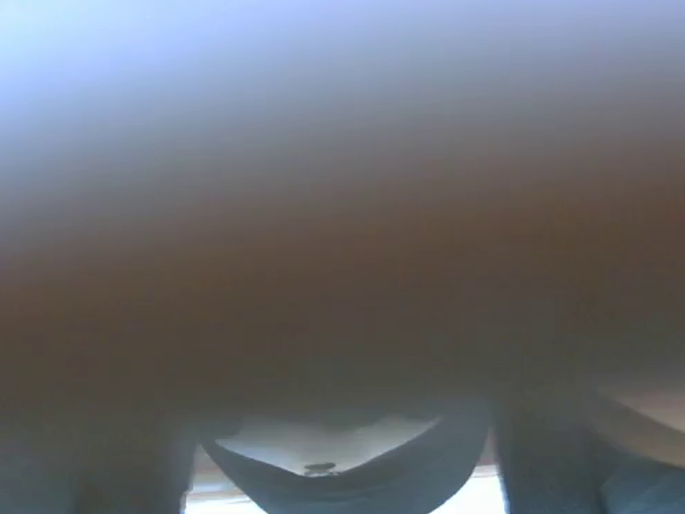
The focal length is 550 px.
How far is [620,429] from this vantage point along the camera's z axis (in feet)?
0.260

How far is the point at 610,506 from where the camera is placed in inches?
2.59

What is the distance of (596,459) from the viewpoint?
0.231 feet

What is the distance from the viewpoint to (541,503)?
9.0 centimetres

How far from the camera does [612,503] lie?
6.5 centimetres

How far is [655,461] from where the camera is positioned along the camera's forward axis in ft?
0.200

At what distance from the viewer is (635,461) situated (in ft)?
0.208
